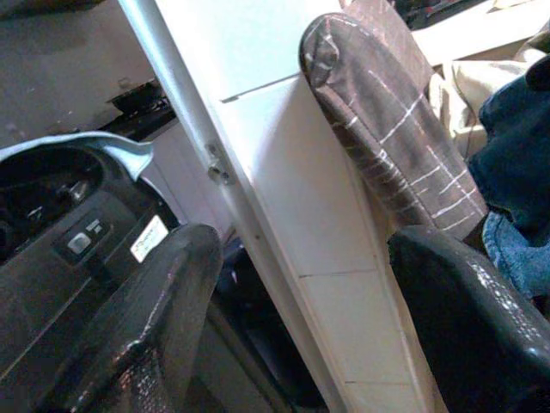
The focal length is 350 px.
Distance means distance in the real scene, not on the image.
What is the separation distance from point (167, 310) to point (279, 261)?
1.518ft

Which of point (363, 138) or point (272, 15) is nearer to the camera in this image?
point (363, 138)

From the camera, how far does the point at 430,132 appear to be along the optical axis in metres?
0.242

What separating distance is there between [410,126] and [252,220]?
0.289 meters

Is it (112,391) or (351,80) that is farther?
(351,80)

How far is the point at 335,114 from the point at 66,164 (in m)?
0.318

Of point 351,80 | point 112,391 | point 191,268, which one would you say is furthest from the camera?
point 351,80

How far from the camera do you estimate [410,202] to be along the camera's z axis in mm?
256

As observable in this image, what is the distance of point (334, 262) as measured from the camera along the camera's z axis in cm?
49.9

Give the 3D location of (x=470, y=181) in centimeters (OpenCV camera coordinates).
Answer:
(14.4, -2.1, 25.7)

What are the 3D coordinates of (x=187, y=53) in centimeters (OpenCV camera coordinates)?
(-9.3, -16.7, 37.2)

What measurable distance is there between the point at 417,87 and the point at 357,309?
1.277 ft

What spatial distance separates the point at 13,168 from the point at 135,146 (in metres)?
0.163

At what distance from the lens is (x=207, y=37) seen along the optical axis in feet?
1.199

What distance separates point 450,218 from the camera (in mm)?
256

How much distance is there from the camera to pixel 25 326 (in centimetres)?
25.1

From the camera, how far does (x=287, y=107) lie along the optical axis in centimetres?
38.7

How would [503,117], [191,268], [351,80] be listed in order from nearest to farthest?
[191,268], [351,80], [503,117]

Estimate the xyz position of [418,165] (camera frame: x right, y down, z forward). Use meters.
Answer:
(0.101, -0.031, 0.245)

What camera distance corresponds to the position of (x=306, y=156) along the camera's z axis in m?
0.414

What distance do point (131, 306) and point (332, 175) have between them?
371 mm

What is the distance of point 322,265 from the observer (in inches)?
20.03

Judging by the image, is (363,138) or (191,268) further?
(363,138)
